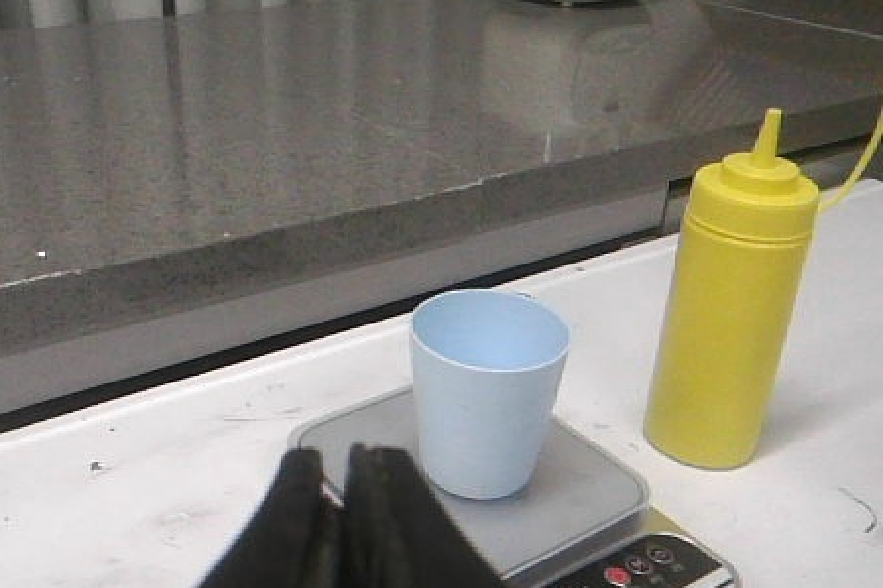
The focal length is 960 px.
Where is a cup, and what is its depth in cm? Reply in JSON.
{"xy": [488, 347], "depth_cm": 48.5}
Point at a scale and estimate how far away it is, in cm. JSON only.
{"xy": [618, 579], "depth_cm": 44.9}
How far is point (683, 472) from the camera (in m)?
0.557
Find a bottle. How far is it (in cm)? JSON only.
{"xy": [750, 219], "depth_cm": 49.2}
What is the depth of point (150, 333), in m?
0.613
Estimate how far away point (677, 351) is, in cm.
54.1
